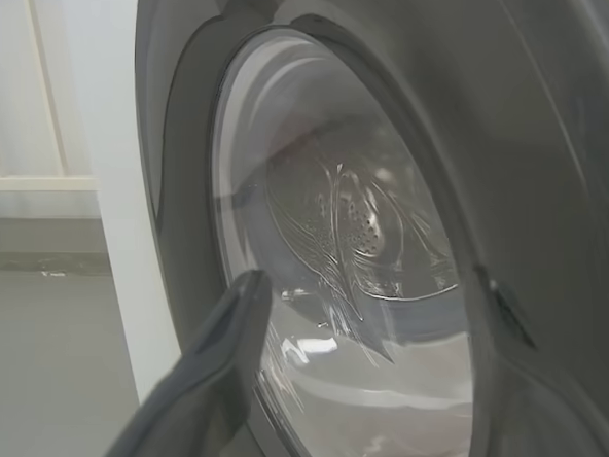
Operator: Depth-wise, which is further back, point (71, 393) or point (57, 336)? Reply in plain English.
Robot: Point (57, 336) is further away.
Operator: camera distance: point (4, 250) less than point (35, 411)? (Y/N)
Robot: N
Operator: By how much does the camera's distance to point (28, 71) exceed its distance to point (94, 366)? Reply in plain English.
Robot: Point (28, 71) is farther by 0.39 meters.
Operator: Say the depth of point (75, 233). Reply in plain English.
Robot: It's about 1.66 meters away.
